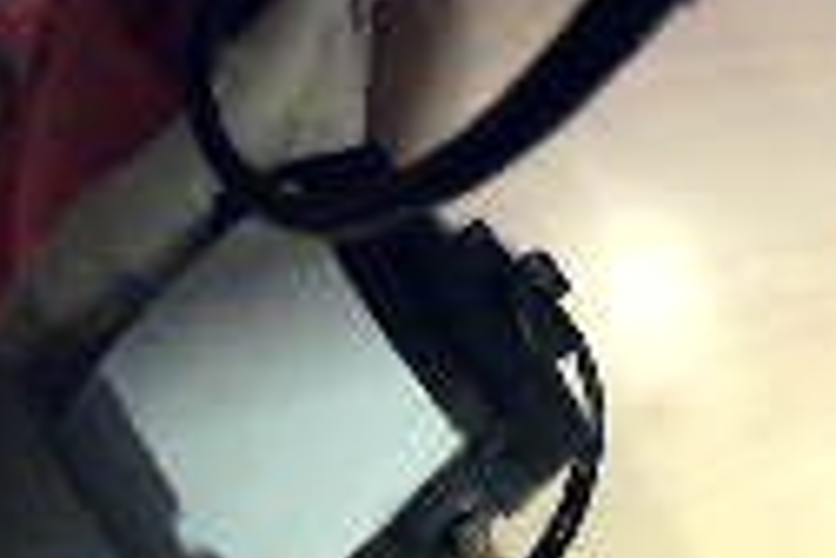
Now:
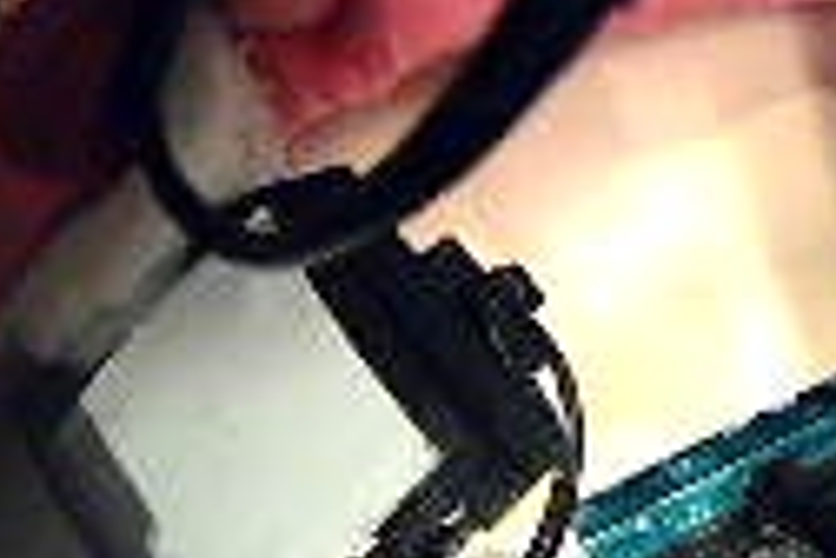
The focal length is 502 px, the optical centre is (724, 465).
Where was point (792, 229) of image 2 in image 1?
out of view
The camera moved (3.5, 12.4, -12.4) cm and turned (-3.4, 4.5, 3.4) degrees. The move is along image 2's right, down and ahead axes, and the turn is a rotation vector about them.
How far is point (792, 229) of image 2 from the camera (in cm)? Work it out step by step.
Same point in image 1: out of view, so can't triangulate
Depth by eye ≈ 27.1 cm
